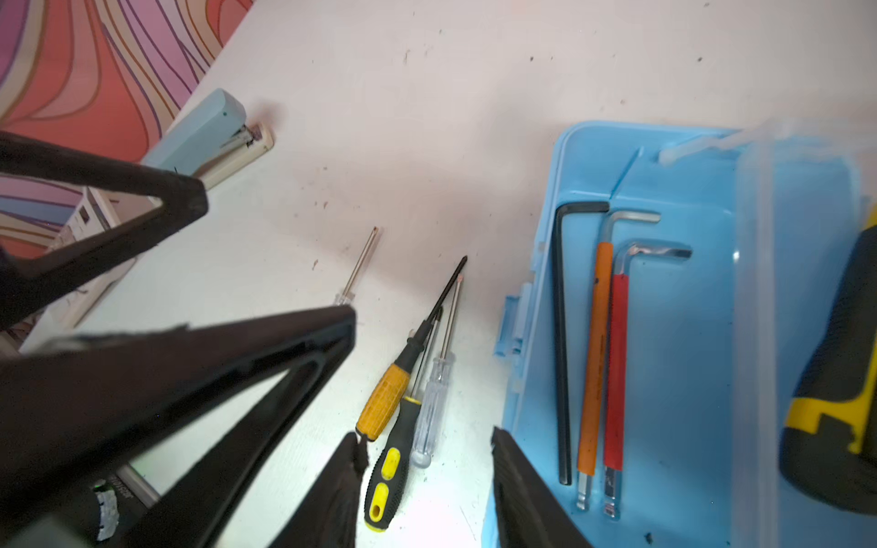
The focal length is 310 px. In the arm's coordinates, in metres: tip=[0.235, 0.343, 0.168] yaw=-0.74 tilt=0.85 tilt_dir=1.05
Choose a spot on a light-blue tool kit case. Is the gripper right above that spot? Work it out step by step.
Light-blue tool kit case: at (763, 198)
Where the gripper would land: (466, 415)
Gap right in the image ≈ 0.159 m
Gap up in the image ≈ 0.098 m
Image right, in the arm's axes = (cos(yaw), sin(yaw)) = (cos(-0.74), sin(-0.74)) = (0.738, -0.674)
Image up, in the arm's axes = (-sin(yaw), cos(yaw)) = (0.674, 0.738)
Move = gap right × image right + gap up × image up = 0.159 × (0.738, -0.674) + 0.098 × (0.674, 0.738) = (0.183, -0.035) m
Target = tip + move = (0.235, 0.343) + (0.183, -0.035) = (0.418, 0.308) m
Length of the move = √(0.183² + (-0.035)²) = 0.186 m
Lined up (within 0.02 m)? 0.186 ≥ 0.02, so no
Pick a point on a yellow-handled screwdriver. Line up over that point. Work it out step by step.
Yellow-handled screwdriver: at (388, 392)
Where the gripper would land: (466, 415)
Gap right in the image ≈ -0.058 m
Gap up in the image ≈ 0.016 m
Image right, in the arm's axes = (cos(yaw), sin(yaw)) = (cos(-0.74), sin(-0.74)) = (0.738, -0.674)
Image up, in the arm's axes = (-sin(yaw), cos(yaw)) = (0.674, 0.738)
Move = gap right × image right + gap up × image up = -0.058 × (0.738, -0.674) + 0.016 × (0.674, 0.738) = (-0.032, 0.051) m
Target = tip + move = (0.235, 0.343) + (-0.032, 0.051) = (0.203, 0.394) m
Length of the move = √((-0.032)² + 0.051²) = 0.060 m
Lined up already (within 0.02 m)? 0.060 ≥ 0.02, so no
